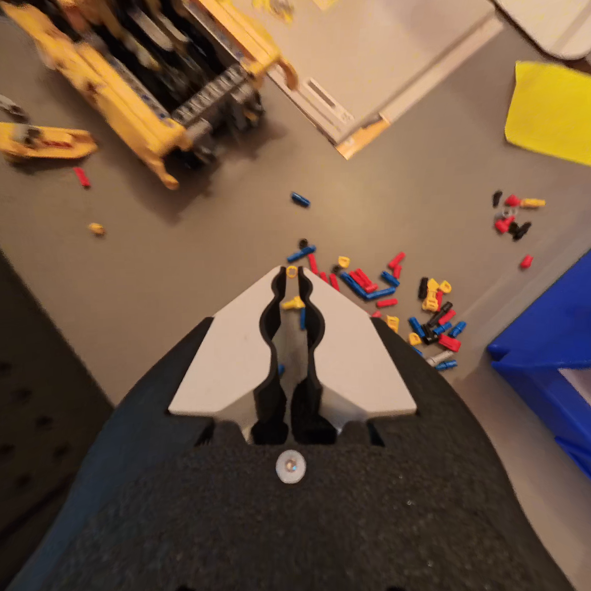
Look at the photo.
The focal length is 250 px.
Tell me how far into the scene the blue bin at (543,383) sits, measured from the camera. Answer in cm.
Maybe 13.8 centimetres.
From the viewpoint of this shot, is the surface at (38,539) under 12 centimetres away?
nope
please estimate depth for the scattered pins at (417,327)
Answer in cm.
The camera is 18.5 centimetres from the scattered pins at (417,327).
